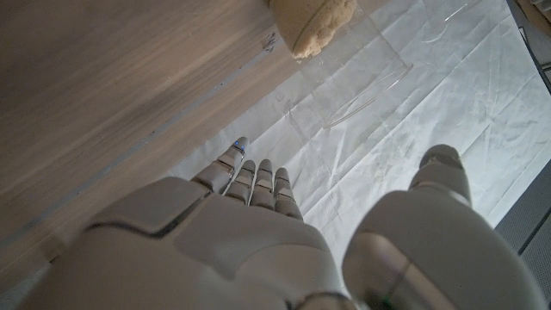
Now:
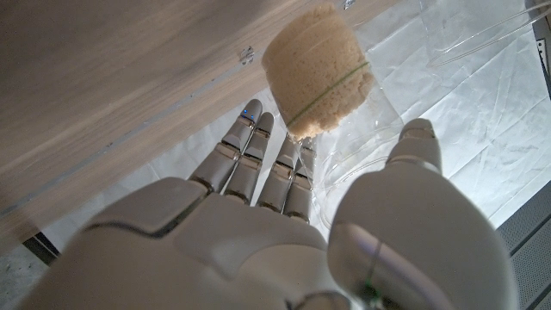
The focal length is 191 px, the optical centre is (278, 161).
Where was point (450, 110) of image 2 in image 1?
[448, 94]
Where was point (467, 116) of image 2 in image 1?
[465, 98]
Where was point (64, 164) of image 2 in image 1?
[114, 151]
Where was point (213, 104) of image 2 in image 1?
[232, 101]
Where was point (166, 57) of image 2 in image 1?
[217, 30]
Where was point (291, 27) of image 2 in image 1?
out of view
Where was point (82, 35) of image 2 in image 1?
out of view
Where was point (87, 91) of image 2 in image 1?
[159, 58]
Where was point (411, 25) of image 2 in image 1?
[400, 21]
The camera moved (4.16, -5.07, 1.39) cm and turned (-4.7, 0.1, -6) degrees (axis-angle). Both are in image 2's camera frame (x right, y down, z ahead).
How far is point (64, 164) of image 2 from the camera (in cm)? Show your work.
In image 1: (114, 151)
Lens distortion: small
Corrected for the turn = (114, 151) rotated by (4.7, -0.1, 6) degrees = (114, 118)
Shift in x = 114 - 64 = 50 px
Pixels from centre = 114 - 278 = -164 px
Depth = (focal length * move right - pixels from centre * move ahead) / shift = (191 * 4.16 - (-164) * 1.39) / 50 = (794.56 - (-227.96)) / 50 = 1022.52 / 50 = 20.5 cm
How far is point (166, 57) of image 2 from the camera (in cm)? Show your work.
In image 1: (217, 30)
Lens distortion: small, but non-square pixels can throw off triangulation
Estimated depth ~ 14.1 cm
